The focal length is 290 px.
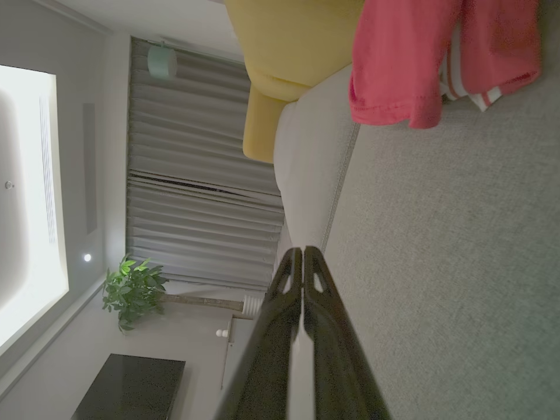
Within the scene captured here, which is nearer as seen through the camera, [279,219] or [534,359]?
[534,359]

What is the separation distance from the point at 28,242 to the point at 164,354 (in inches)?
67.77

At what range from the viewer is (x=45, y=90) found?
2.632 meters

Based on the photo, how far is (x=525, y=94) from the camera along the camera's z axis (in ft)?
0.453

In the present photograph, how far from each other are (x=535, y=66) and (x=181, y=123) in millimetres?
3832

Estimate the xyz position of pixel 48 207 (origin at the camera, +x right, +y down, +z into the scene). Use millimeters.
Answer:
(-2349, -17, 3027)

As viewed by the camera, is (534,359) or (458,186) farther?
(458,186)

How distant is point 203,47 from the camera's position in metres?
2.939

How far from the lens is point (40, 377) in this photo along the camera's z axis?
2454 mm

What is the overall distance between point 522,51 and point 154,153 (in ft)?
13.061

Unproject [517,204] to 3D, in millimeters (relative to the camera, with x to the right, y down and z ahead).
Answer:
(115, -3, 130)

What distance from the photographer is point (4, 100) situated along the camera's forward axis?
2367 millimetres

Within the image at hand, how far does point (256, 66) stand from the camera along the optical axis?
55.07 inches

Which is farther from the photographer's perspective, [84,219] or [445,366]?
[84,219]

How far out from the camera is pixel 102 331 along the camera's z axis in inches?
120.77

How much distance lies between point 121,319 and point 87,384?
2.478 feet

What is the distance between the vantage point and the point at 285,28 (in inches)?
25.73

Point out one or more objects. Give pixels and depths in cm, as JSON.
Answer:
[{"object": "garment", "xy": [422, 55], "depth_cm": 15.5}]
